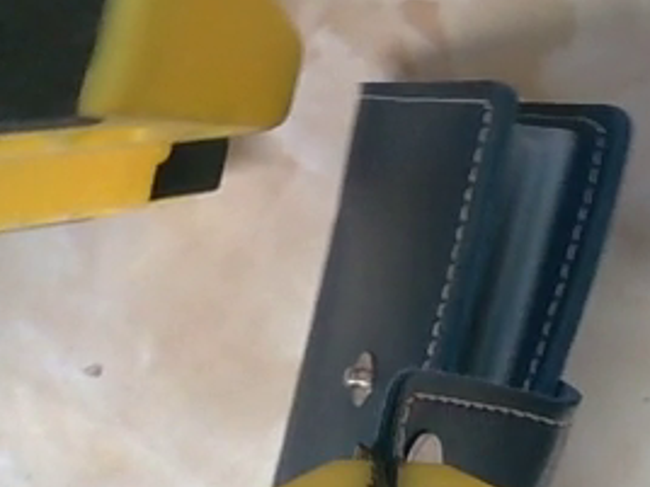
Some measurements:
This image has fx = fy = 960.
Between the small navy-blue leather bifold wallet at (445, 255) and pixel (129, 342), the distance is 4.8 inches.
The depth of pixel (442, 23) is 8.0 inches.
Out of pixel (200, 282) and the small navy-blue leather bifold wallet at (445, 255), closest to the camera is the small navy-blue leather bifold wallet at (445, 255).
